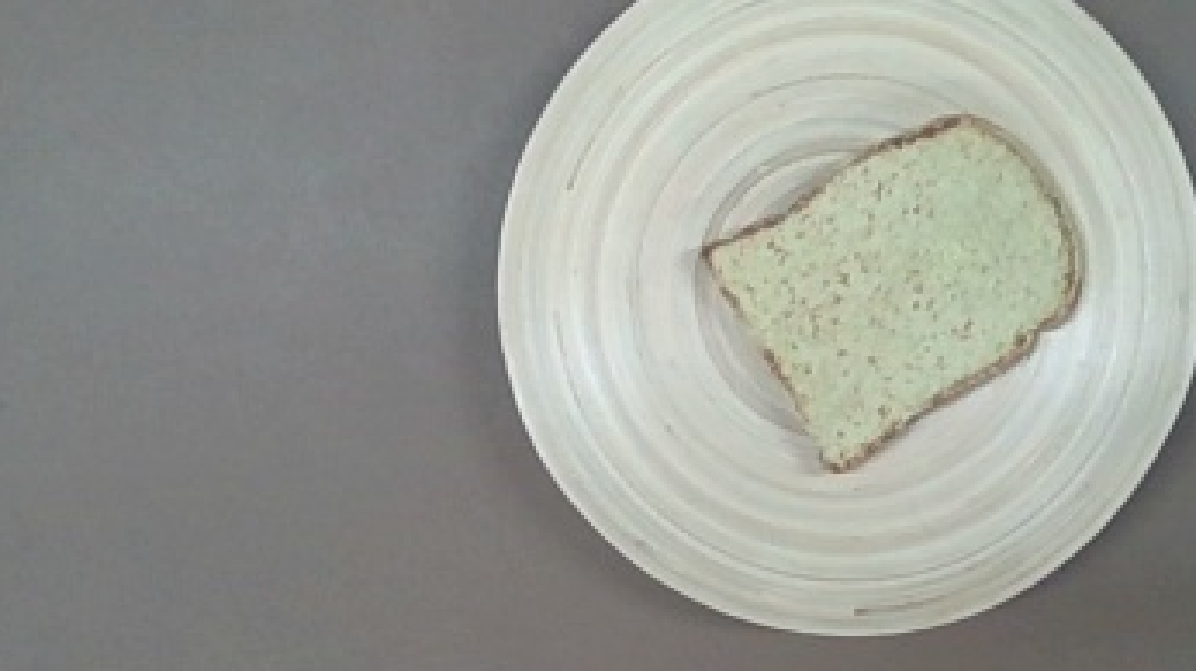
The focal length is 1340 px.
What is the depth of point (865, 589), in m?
0.604
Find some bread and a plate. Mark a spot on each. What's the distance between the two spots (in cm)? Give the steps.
Bread: at (921, 268), depth ≈ 58.1 cm
Plate: at (796, 50), depth ≈ 57.5 cm
Offset across the image ≈ 10.8 cm
Depth offset = 58.1 - 57.5 = 0.6 cm
Total distance = √(offset across the image² + depth offset²) = √(10.8² + 0.6²) = 10.8 cm
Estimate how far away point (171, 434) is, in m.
0.644
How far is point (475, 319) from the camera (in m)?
0.630
